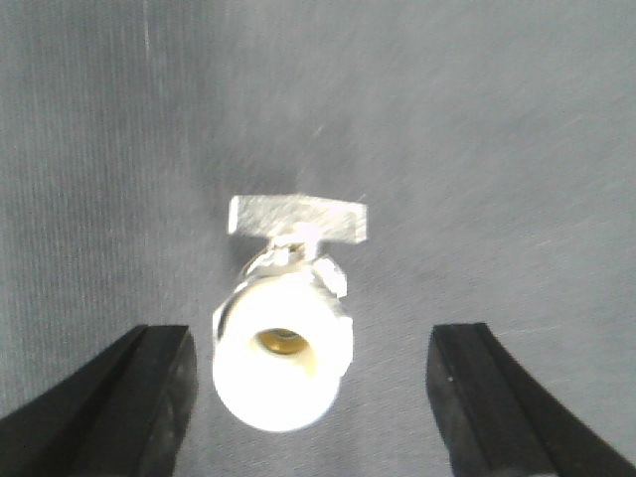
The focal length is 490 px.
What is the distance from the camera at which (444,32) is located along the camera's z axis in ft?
0.686

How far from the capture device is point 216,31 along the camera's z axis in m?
0.212

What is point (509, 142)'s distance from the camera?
215 mm

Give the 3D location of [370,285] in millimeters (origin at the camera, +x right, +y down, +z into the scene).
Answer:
(29, 32, 226)

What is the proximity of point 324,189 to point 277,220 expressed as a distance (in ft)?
0.168

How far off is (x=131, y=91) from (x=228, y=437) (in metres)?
0.166

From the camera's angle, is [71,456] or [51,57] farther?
[51,57]

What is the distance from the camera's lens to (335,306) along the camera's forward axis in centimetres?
14.9

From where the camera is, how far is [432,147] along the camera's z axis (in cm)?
21.6

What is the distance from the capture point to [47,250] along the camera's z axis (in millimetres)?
226

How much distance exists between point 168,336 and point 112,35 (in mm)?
159

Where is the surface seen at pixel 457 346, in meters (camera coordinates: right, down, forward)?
(0.030, 0.026, 0.097)

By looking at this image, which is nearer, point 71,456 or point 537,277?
point 71,456

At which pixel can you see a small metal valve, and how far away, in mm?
(287, 329), 150 mm

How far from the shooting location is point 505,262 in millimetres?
222

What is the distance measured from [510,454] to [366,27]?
0.181 meters

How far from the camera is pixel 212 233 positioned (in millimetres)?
224

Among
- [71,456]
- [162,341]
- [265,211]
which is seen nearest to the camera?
[71,456]
